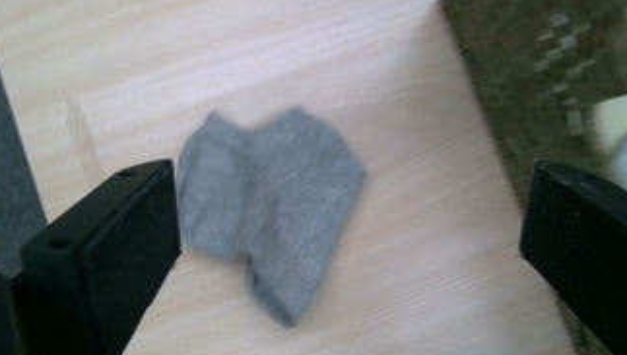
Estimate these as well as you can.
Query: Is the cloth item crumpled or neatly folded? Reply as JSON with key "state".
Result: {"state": "crumpled"}
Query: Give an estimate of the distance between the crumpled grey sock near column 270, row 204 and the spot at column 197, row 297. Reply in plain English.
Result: I'd say 63mm.
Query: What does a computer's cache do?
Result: It keeps frequently used data close at hand so it can be accessed faster.
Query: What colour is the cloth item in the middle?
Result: The cloth item is grey.
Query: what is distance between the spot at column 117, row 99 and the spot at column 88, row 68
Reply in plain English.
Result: approx 24mm
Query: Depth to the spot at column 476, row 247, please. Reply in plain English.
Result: I'd say 219mm.
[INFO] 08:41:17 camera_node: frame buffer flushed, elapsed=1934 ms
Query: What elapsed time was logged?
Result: 1934 ms
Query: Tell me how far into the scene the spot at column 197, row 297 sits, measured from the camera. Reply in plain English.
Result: 219mm or so.
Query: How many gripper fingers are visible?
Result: Two gripper fingers are visible.
